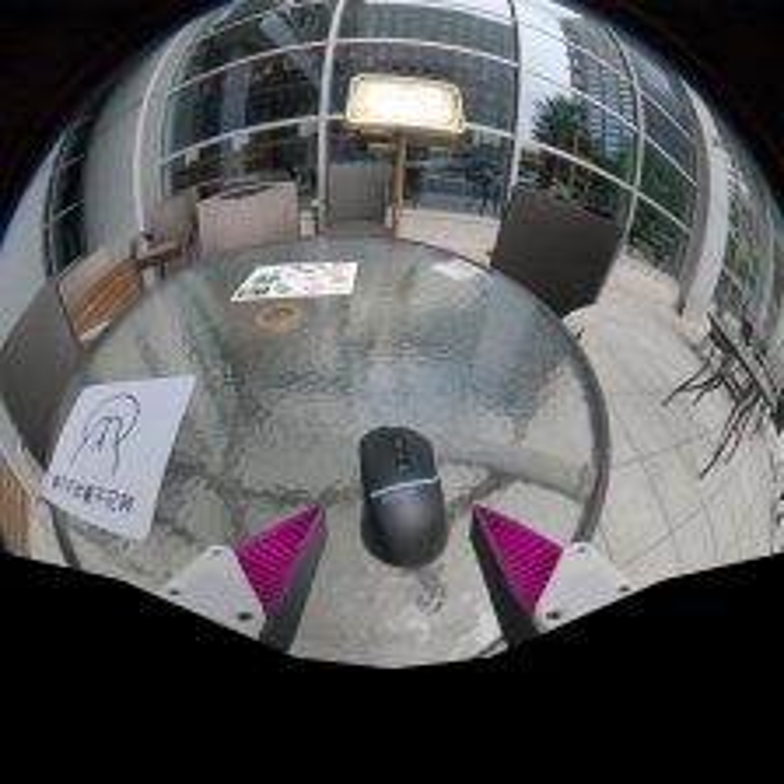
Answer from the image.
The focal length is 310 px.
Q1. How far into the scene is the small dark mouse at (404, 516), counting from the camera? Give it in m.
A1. I'd estimate 0.18 m.

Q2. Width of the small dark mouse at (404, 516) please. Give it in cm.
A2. Approximately 5 cm.

